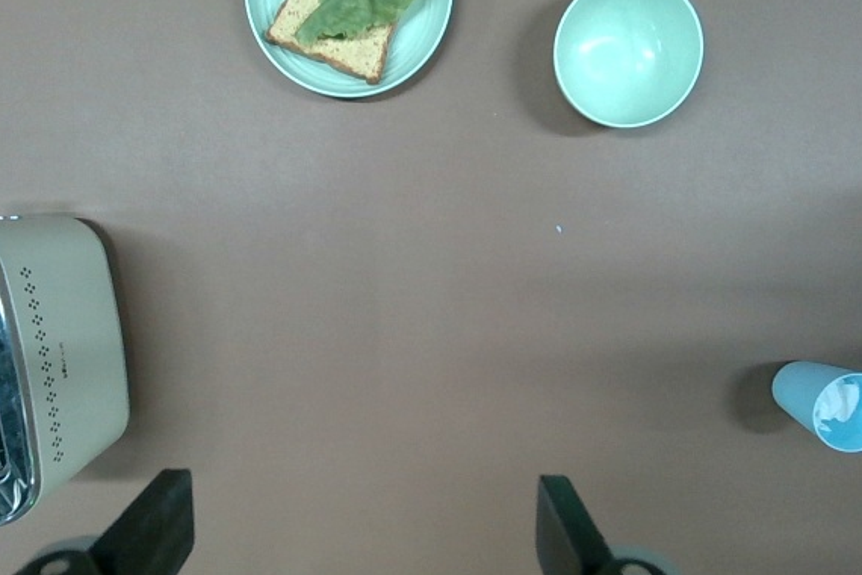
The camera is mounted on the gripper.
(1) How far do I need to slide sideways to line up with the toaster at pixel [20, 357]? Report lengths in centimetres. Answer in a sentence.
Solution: The lateral shift required before the jaws line up with the toaster at pixel [20, 357] is 29.3 centimetres to the left.
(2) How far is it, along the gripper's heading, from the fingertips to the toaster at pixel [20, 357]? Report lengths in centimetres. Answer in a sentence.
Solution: The approach-axis offset between the TCP and the toaster at pixel [20, 357] is 29.6 centimetres.
